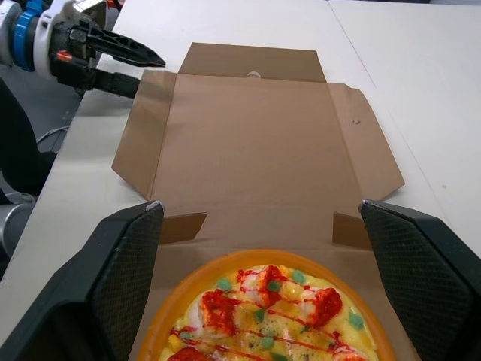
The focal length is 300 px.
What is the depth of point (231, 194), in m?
0.284
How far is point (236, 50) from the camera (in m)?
0.433
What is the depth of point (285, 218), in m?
0.271
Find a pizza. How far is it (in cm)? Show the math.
Position in the image: (266, 312)
Edge pixels: (184, 312), (359, 312)
Span in pixels = 359 − 184 = 175 px
Physical span ≈ 12.6 cm
Depth = focal length × physical span ÷ span in pixels = 300 × 12.6 ÷ 175 = 21.6 cm
